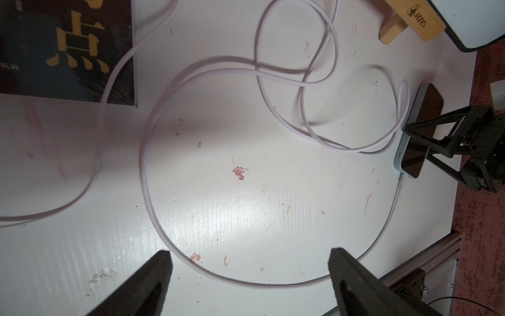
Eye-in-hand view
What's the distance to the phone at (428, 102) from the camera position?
30.4 centimetres
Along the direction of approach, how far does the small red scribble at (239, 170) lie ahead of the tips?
9.7 centimetres
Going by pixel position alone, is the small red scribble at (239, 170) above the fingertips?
yes
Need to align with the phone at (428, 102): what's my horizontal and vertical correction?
right 30.6 centimetres, then up 2.9 centimetres
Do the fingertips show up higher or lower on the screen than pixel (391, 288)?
higher
